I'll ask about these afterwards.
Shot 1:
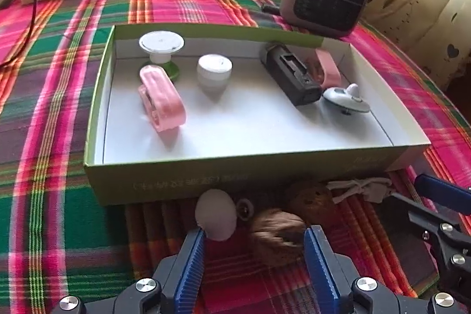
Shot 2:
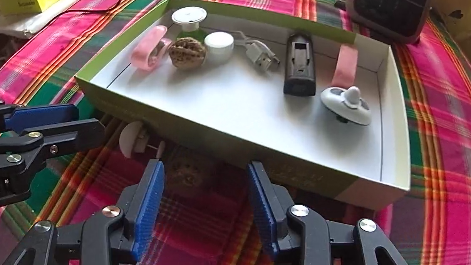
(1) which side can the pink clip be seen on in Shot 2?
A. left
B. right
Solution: A.
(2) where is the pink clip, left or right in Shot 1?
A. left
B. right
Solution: A.
